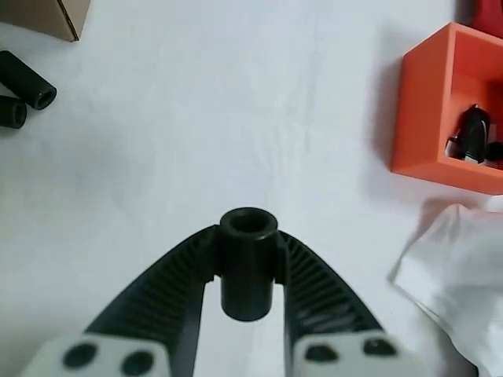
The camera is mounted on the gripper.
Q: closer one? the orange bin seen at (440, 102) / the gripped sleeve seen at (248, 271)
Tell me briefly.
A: The nearer one is the gripped sleeve.
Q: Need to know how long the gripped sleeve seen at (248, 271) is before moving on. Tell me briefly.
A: It's about 4.3 centimetres long.
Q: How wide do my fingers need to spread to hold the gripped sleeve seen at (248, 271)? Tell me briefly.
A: That'd be about 2.2 centimetres.
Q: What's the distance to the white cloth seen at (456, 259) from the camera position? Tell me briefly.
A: The white cloth seen at (456, 259) sits about 26.1 centimetres away.
